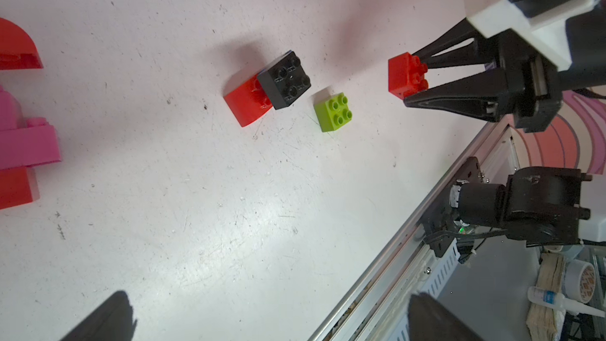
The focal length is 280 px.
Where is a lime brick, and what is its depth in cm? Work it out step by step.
Location: (333, 113)
Edge pixels: (318, 118), (348, 108)
Size in the image = √((348 - 318)² + (118 - 108)²) = 32 px
Actual size ≈ 3.7 cm
Distance from the camera = focal length × actual size / size in the image = 280 × 3.7 / 32 = 32.4 cm
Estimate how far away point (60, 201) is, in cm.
18.5
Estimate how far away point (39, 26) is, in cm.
18.4
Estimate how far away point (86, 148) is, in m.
0.195
